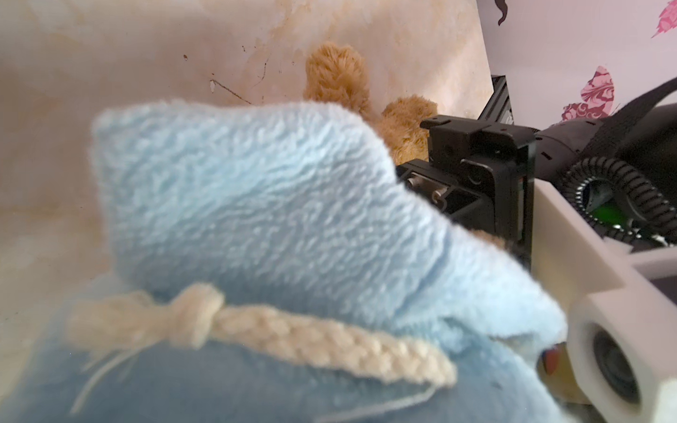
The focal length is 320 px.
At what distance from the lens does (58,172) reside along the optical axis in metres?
0.155

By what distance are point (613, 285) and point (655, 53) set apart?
64.4 cm

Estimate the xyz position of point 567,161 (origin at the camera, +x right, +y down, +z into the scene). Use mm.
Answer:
(126, -26, 165)

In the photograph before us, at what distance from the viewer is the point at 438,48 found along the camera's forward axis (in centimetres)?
42.0

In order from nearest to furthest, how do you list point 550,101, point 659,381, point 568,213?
1. point 659,381
2. point 568,213
3. point 550,101

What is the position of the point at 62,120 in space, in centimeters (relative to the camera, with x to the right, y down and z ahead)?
(-13.1, -4.1, 15.3)

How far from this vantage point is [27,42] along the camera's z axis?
0.141 metres

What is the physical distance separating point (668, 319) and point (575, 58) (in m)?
0.656

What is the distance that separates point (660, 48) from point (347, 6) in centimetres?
56.4

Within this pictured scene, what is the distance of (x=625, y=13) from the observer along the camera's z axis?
0.465m

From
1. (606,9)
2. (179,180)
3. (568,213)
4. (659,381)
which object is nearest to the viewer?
(179,180)

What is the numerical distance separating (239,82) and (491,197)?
0.175 meters

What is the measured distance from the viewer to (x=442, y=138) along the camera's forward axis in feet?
0.511

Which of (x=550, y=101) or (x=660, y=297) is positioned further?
(x=550, y=101)

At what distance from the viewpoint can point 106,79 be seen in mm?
163

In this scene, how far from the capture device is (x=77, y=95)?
0.511 ft

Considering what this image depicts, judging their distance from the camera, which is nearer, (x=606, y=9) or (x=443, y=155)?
(x=443, y=155)

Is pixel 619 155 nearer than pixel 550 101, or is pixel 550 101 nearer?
pixel 619 155

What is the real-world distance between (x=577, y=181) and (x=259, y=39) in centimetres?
21.9

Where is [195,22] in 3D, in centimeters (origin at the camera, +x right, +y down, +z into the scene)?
(-8.9, -11.0, 19.0)

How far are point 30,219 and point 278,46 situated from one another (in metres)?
0.173

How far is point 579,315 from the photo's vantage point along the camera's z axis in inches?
3.92

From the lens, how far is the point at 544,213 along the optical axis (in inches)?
5.36
